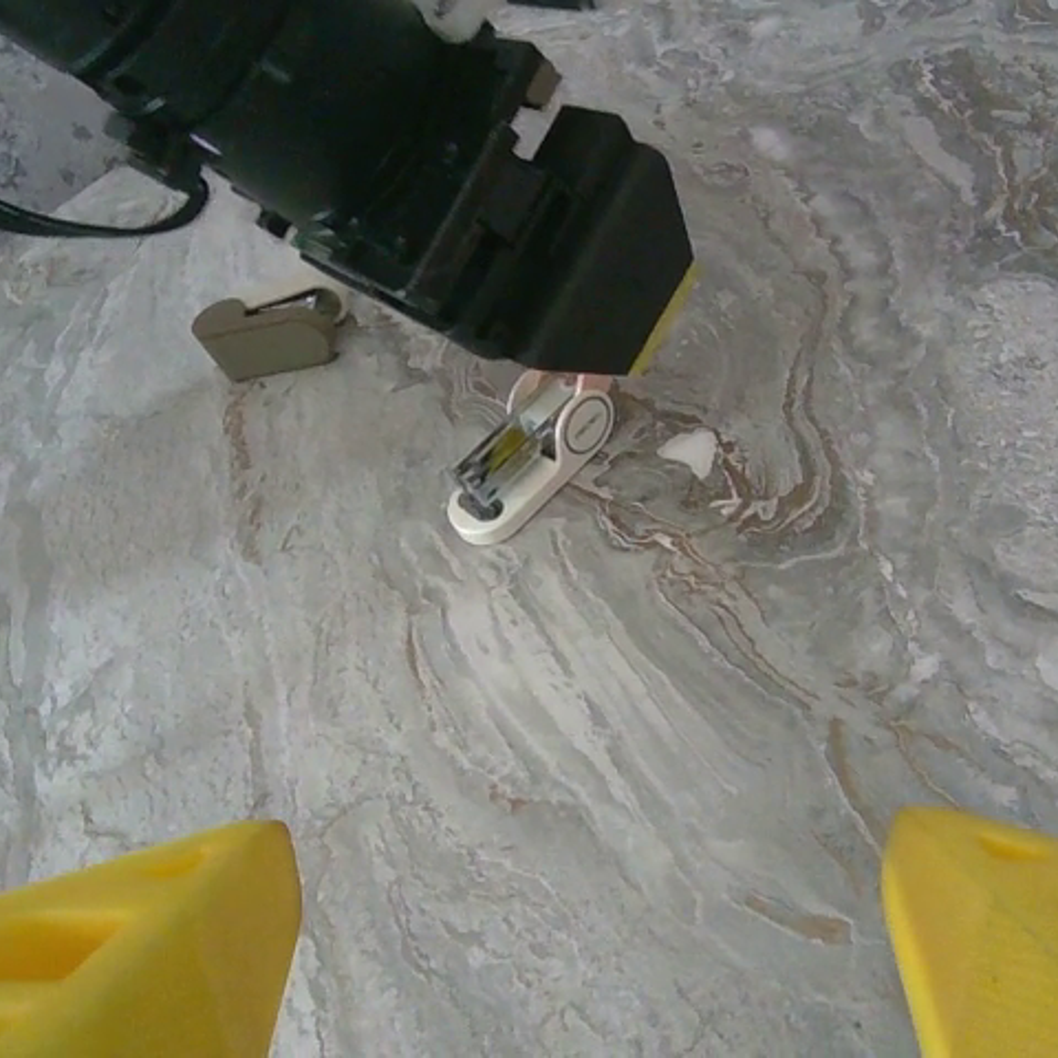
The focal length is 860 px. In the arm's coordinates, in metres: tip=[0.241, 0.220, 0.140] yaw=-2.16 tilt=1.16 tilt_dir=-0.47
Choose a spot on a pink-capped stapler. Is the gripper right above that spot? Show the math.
Pink-capped stapler: pixel (527, 468)
Where the gripper would land: (748, 1047)
Gap right in the picture ≈ -0.047 m
Gap up in the picture ≈ 0.169 m
Picture right, in the arm's axes = (cos(yaw), sin(yaw)) = (cos(-2.16), sin(-2.16)) = (-0.556, -0.831)
Picture up, in the arm's axes = (-sin(yaw), cos(yaw)) = (0.831, -0.556)
Move = gap right * picture right + gap up * picture up = -0.047 * (-0.556, -0.831) + 0.169 * (0.831, -0.556) = (0.167, -0.055) m
New position = tip + move = (0.241, 0.220) + (0.167, -0.055) = (0.408, 0.165) m
Length of the move = sqrt(0.167^2 + (-0.055)^2) = 0.176 m
Lined up (within 0.02 m)? 0.176 >= 0.02, so no
